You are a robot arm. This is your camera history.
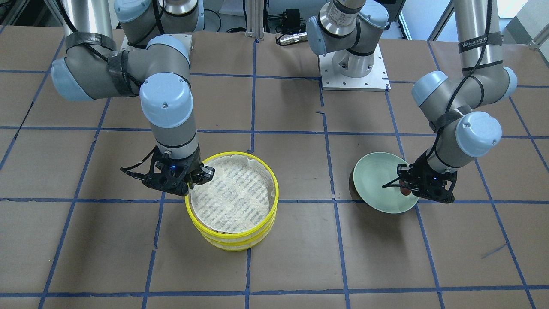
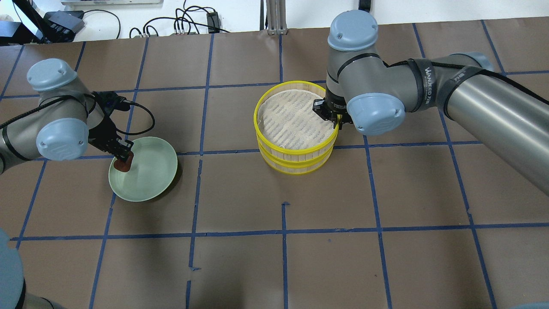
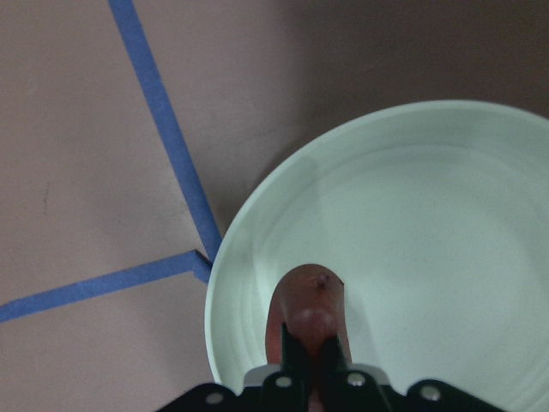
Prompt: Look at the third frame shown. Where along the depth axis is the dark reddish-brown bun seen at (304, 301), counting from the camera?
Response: 14.8 cm

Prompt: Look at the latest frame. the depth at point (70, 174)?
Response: 19.3 cm

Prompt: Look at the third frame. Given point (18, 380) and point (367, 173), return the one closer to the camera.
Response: Point (367, 173)

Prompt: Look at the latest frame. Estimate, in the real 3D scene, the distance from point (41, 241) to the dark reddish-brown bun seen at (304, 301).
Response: 14.2 cm

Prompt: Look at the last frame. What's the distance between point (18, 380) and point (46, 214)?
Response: 10.3 cm

